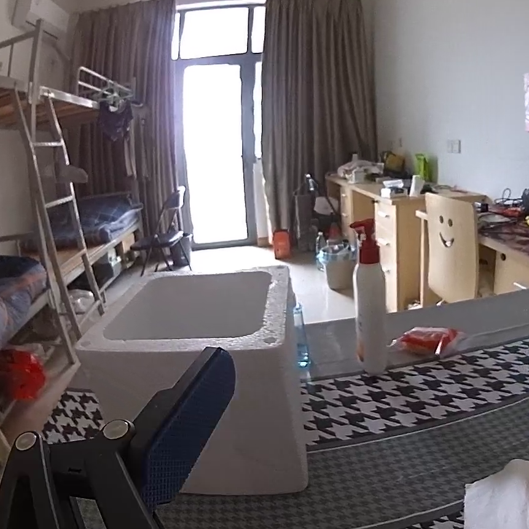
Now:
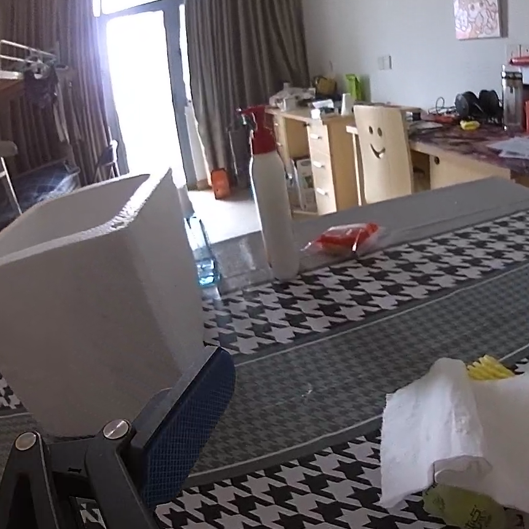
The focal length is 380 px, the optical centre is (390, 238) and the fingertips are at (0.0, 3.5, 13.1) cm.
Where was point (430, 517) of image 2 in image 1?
out of view
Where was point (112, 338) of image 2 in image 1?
[244, 427]
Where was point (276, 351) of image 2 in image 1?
[370, 439]
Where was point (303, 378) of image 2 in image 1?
[395, 465]
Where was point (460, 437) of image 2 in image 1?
out of view
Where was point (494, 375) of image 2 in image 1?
out of view
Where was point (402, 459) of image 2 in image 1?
out of view
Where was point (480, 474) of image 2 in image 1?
out of view
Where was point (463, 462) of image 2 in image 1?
out of view
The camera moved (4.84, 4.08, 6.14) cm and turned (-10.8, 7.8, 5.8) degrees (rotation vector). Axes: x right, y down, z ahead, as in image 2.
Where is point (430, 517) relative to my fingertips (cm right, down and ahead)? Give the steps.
In image 1: out of view, so can't triangulate
Estimated depth ~ 17.3 cm
Right of the camera ~ 2.3 cm
Down from the camera ~ 16.0 cm
Offset = (right, down, depth) - fingertips = (2.3, 16.0, 17.3) - (0.0, 3.5, 13.1) = (2.3, 12.5, 4.2) cm
Between the fingers? no
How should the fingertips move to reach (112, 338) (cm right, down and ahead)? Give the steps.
In image 1: (244, 427)
Lens distortion: too large to triangulate
Estimated depth ~ 18.9 cm
Right of the camera ~ -17.8 cm
Down from the camera ~ 6.5 cm
Offset = (right, down, depth) - fingertips = (-17.8, 6.5, 18.9) - (0.0, 3.5, 13.1) = (-17.8, 3.0, 5.8) cm
Between the fingers? no
